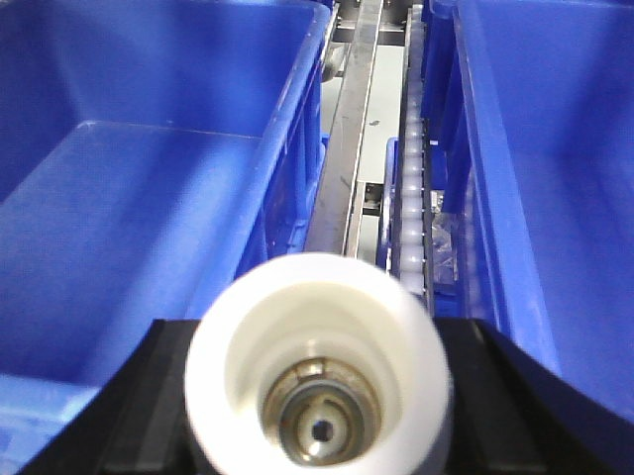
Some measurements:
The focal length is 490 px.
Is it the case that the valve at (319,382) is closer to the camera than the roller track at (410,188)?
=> Yes
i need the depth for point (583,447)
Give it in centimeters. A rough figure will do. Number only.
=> 6
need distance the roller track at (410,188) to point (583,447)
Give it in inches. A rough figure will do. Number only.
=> 20
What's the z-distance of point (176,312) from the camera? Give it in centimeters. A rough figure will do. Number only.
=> 42
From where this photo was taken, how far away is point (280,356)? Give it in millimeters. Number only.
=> 102
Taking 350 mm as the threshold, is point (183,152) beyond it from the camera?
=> Yes
